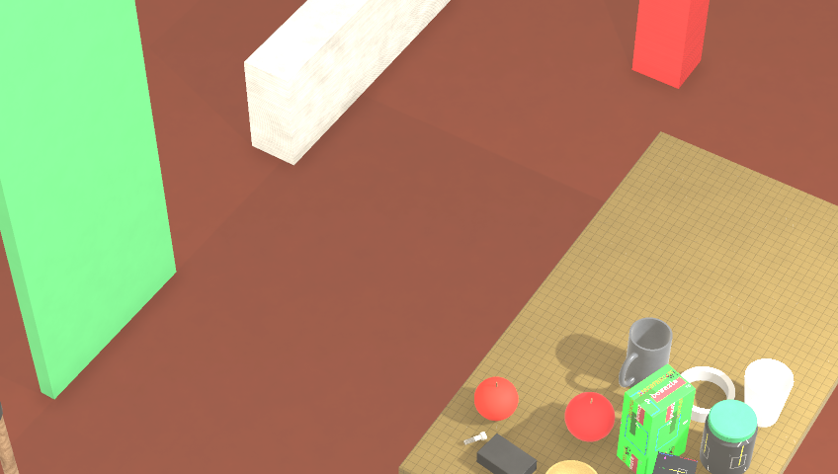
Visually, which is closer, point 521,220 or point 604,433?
point 604,433

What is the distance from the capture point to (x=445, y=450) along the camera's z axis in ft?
9.795

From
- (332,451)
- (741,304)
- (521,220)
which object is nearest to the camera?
(741,304)

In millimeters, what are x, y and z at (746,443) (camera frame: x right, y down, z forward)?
(503, 318, 2883)

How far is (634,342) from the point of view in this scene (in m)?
2.991

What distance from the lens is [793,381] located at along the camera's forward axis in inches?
116.39

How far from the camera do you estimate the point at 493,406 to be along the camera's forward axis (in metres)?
2.980

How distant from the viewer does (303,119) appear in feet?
15.153

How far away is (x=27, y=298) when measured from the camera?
393.6 cm

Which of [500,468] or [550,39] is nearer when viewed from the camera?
[500,468]

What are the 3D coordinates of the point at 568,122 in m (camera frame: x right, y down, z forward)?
(0.381, -0.290, 4.776)

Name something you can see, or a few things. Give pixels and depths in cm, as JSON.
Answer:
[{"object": "box", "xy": [655, 419], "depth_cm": 283.1}, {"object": "jar", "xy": [728, 437], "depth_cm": 287.0}]

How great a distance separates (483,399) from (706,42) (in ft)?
7.332

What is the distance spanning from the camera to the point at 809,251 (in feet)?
10.717

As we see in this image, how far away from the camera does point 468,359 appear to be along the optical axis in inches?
167.84

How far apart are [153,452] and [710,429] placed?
1590 millimetres

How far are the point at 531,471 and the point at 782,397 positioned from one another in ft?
1.346

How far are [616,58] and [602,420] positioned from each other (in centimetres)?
214.0
